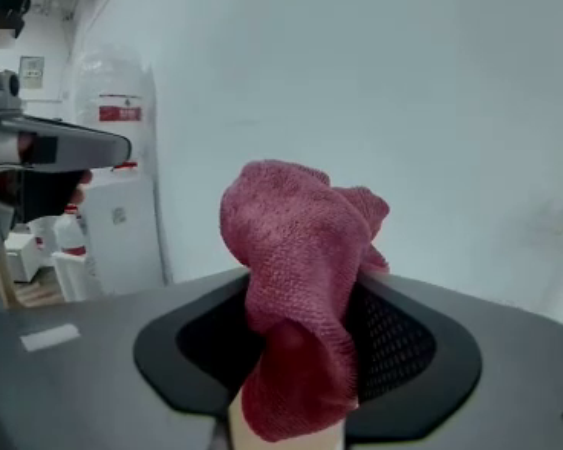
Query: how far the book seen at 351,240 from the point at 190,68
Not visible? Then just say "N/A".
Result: N/A
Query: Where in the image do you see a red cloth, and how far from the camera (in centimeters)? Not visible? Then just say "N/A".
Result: 302,264, 8.8 centimetres
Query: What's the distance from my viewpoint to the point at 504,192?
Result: The depth of the point at 504,192 is 26.2 centimetres.
